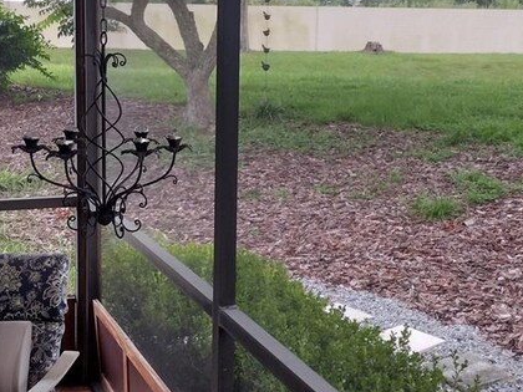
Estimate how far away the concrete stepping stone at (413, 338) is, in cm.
170.5
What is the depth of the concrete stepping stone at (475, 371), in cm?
153.2
